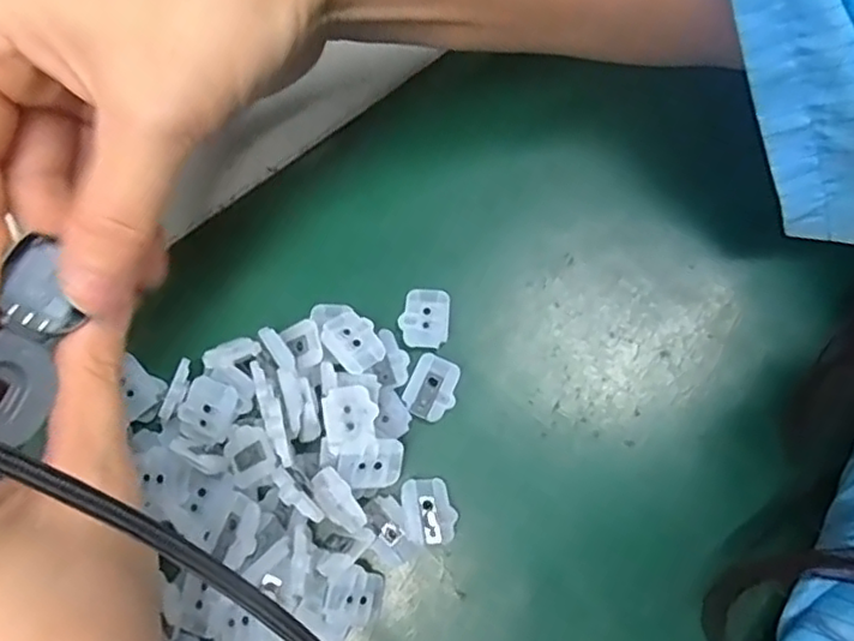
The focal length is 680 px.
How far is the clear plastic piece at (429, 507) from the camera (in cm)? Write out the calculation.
Endpoints: (431, 478), (431, 546)
Physical size ≈ 2.2 cm
Size in pixels = 546 - 478 = 68 px
Depth = focal length × physical size / size in pixels = 680 × 2.2 / 68 = 22.0 cm
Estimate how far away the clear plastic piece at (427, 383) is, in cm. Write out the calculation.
Endpoints: (446, 360), (419, 418)
Physical size ≈ 2.2 cm
Size in pixels = √((446 - 419)² + (418 - 360)²) = 64 px
Depth = focal length × physical size / size in pixels = 680 × 2.2 / 64 = 23.4 cm
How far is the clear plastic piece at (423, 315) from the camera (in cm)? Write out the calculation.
Endpoints: (425, 289), (425, 348)
Physical size ≈ 2.1 cm
Size in pixels = 348 - 289 = 59 px
Depth = focal length × physical size / size in pixels = 680 × 2.1 / 59 = 24.2 cm
